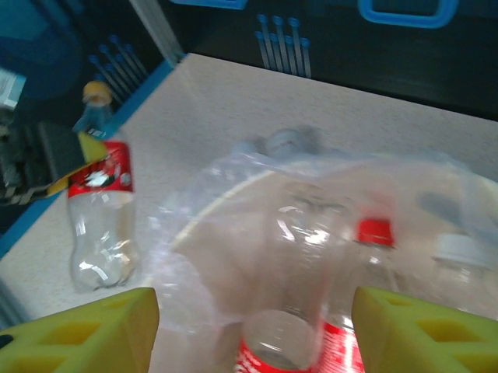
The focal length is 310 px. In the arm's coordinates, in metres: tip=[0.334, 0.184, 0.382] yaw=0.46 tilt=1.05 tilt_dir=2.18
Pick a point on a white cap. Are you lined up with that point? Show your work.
White cap: at (457, 248)
Spot straight below the gripper: (307, 347)
Error right in the picture ≈ 0.097 m
Error up in the picture ≈ 0.045 m
Picture right, in the arm's axes = (cos(yaw), sin(yaw)) = (cos(0.46), sin(0.46)) = (0.896, 0.444)
Picture up, in the arm's axes = (-sin(yaw), cos(yaw)) = (-0.444, 0.896)
Move = error right * picture right + error up * picture up = 0.097 * (0.896, 0.444) + 0.045 * (-0.444, 0.896) = (0.067, 0.083) m
New position = tip + move = (0.334, 0.184) + (0.067, 0.083) = (0.401, 0.267) m
Distance to move = sqrt(0.067^2 + 0.083^2) = 0.107 m
Lined up (within 0.02 m)? 0.107 >= 0.02, so no
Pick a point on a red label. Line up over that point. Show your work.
Red label: at (110, 174)
Spot straight below the gripper: (307, 347)
Error right in the picture ≈ -0.203 m
Error up in the picture ≈ 0.180 m
Picture right, in the arm's axes = (cos(yaw), sin(yaw)) = (cos(0.46), sin(0.46)) = (0.896, 0.444)
Picture up, in the arm's axes = (-sin(yaw), cos(yaw)) = (-0.444, 0.896)
Move = error right * picture right + error up * picture up = -0.203 * (0.896, 0.444) + 0.180 * (-0.444, 0.896) = (-0.262, 0.071) m
New position = tip + move = (0.334, 0.184) + (-0.262, 0.071) = (0.072, 0.255) m
Distance to move = sqrt((-0.262)^2 + 0.071^2) = 0.271 m
Lined up before moving (within 0.02 m)? 0.271 >= 0.02, so no
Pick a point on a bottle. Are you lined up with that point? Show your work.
Bottle: at (104, 258)
Spot straight below the gripper: (307, 347)
Error right in the picture ≈ -0.217 m
Error up in the picture ≈ 0.096 m
Picture right, in the arm's axes = (cos(yaw), sin(yaw)) = (cos(0.46), sin(0.46)) = (0.896, 0.444)
Picture up, in the arm's axes = (-sin(yaw), cos(yaw)) = (-0.444, 0.896)
Move = error right * picture right + error up * picture up = -0.217 * (0.896, 0.444) + 0.096 * (-0.444, 0.896) = (-0.237, -0.010) m
New position = tip + move = (0.334, 0.184) + (-0.237, -0.010) = (0.097, 0.174) m
Distance to move = sqrt((-0.237)^2 + (-0.010)^2) = 0.237 m
Lined up (within 0.02 m)? 0.237 >= 0.02, so no
